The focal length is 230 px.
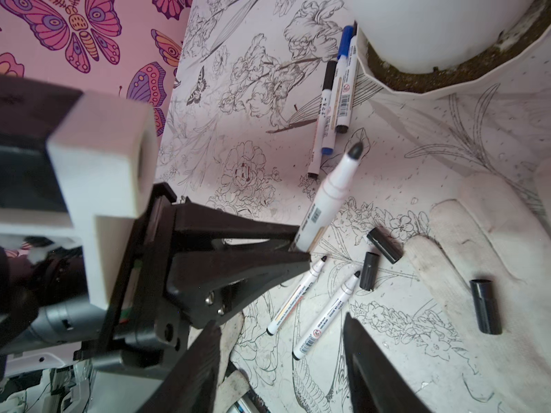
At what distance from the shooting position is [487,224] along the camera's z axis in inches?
6.98

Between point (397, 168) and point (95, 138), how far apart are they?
0.238 metres

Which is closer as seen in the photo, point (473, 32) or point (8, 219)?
point (8, 219)

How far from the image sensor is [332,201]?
4.15 inches

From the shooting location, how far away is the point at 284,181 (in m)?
0.324

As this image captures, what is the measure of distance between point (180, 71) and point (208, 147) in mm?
264

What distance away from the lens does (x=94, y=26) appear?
526mm

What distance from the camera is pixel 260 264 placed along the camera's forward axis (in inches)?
5.02

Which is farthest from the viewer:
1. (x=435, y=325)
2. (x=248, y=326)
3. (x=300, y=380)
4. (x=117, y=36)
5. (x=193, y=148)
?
(x=117, y=36)

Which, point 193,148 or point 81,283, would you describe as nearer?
point 81,283

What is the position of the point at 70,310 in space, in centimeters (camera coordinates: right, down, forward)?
(-11.0, 5.3, 12.9)

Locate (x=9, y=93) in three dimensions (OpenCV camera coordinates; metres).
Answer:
(-0.077, -0.031, 0.068)

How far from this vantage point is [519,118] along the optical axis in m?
0.174

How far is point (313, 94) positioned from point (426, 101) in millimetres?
138

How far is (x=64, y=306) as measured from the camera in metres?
0.129

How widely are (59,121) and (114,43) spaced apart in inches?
26.77

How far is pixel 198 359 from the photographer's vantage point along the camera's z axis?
0.074 m

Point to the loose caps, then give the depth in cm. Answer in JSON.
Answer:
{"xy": [486, 306], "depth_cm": 16.7}
